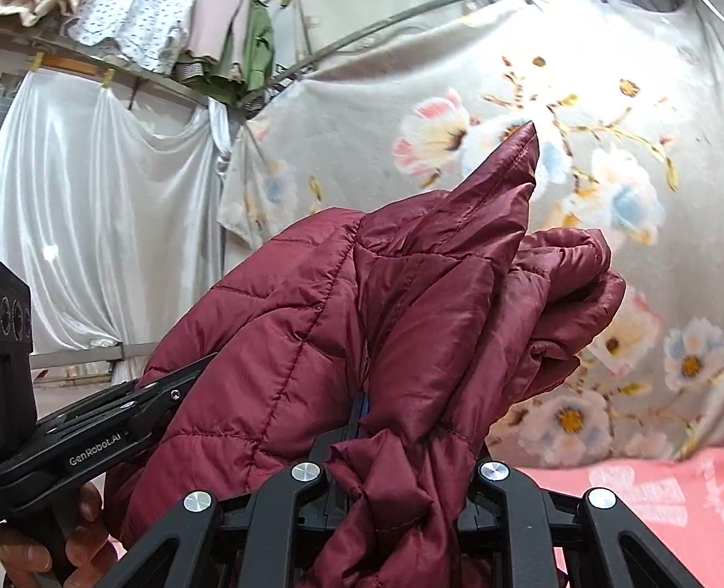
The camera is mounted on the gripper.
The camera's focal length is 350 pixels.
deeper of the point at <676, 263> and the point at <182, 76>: The point at <182, 76>
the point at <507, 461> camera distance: 72.4 cm
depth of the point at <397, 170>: 72.6 cm
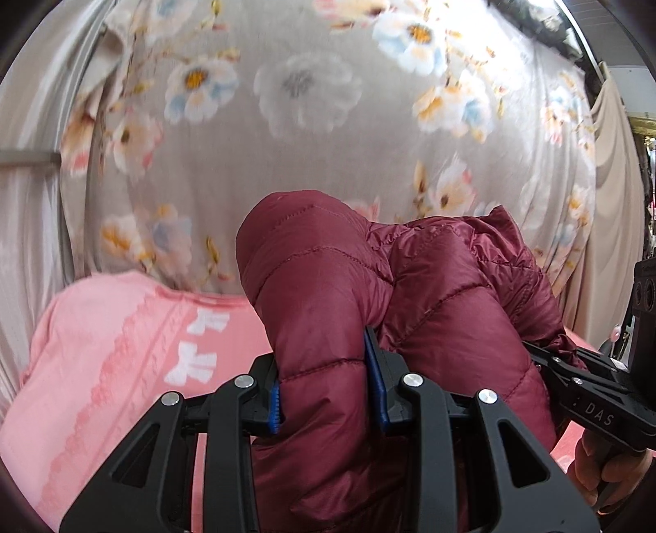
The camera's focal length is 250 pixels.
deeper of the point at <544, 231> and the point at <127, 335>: The point at <544, 231>
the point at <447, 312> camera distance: 11.2 cm
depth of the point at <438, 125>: 50.0 cm
